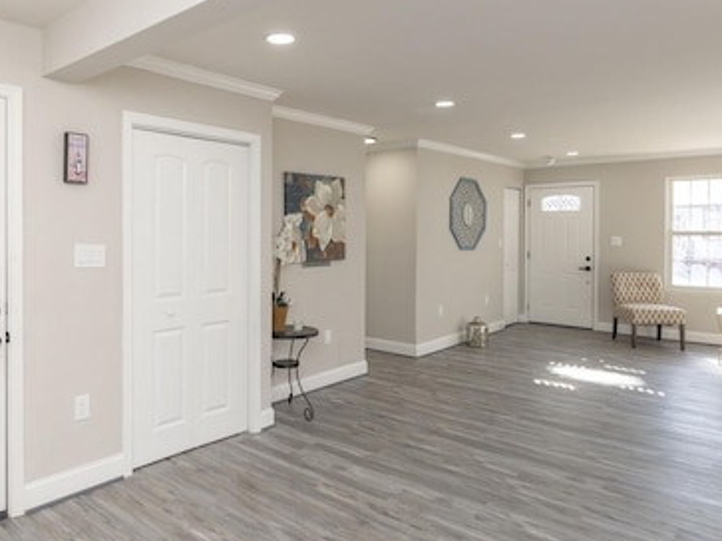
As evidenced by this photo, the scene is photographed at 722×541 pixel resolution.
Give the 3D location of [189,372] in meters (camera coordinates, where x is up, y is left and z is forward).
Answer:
(-0.66, 1.12, 3.60)

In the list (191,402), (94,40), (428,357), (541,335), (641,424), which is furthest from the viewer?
(541,335)

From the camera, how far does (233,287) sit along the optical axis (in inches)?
151

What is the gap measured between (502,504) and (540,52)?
247cm

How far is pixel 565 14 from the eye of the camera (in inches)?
102

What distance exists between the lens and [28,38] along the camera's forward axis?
2.63 metres

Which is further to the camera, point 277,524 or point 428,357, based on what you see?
point 428,357

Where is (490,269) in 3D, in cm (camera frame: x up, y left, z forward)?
(4, -177, 788)

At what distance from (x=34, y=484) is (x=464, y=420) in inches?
114

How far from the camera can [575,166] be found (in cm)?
825

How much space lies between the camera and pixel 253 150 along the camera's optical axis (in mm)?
3835

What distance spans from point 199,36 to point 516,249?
6775mm

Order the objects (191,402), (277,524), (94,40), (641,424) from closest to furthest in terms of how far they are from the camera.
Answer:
1. (94,40)
2. (277,524)
3. (191,402)
4. (641,424)

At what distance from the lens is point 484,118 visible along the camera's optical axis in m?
5.00

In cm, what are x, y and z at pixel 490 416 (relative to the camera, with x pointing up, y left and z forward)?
(-112, -98, 449)

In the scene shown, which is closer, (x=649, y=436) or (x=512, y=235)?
(x=649, y=436)

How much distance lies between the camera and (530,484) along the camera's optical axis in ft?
10.9

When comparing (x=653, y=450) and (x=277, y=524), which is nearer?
(x=277, y=524)

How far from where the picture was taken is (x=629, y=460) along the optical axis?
3.69 meters

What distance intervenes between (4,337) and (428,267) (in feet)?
15.0

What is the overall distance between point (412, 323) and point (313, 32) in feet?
13.3

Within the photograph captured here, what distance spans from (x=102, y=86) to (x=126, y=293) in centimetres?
118

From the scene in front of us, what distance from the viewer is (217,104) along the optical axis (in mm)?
3554
